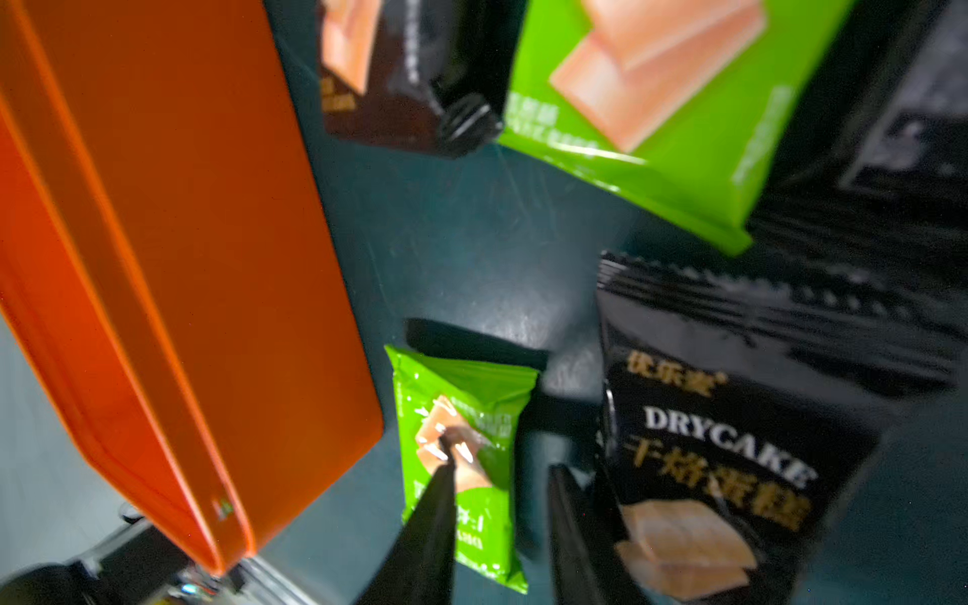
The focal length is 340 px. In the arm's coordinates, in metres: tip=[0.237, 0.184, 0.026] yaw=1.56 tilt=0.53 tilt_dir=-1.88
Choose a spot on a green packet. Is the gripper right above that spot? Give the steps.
Green packet: at (472, 399)
Spot straight below the gripper: (495, 482)
Error right in the image ≈ -0.007 m
Error up in the image ≈ 0.024 m
Image right, in the arm's axes = (cos(yaw), sin(yaw)) = (cos(1.56), sin(1.56)) = (0.011, 1.000)
Image up, in the arm's axes = (-sin(yaw), cos(yaw)) = (-1.000, 0.011)
Move = error right × image right + error up × image up = -0.007 × (0.011, 1.000) + 0.024 × (-1.000, 0.011) = (-0.024, -0.007) m
Goal = tip + move = (0.237, 0.184) + (-0.024, -0.007) = (0.213, 0.177) m
Distance to move = √((-0.024)² + (-0.007)²) = 0.025 m
Lined up (within 0.02 m)? 0.025 ≥ 0.02, so no
